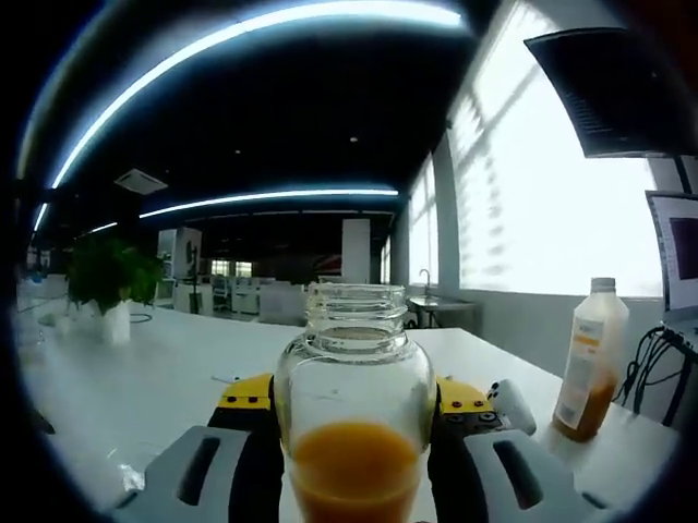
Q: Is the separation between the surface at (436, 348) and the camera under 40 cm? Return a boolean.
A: False
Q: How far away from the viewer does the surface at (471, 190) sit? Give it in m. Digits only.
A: 1.698
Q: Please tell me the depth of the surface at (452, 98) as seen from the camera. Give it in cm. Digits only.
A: 183.0
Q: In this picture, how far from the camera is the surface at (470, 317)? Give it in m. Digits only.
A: 1.648
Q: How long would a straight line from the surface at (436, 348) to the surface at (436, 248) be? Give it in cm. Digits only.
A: 214.2
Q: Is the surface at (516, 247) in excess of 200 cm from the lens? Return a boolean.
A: False
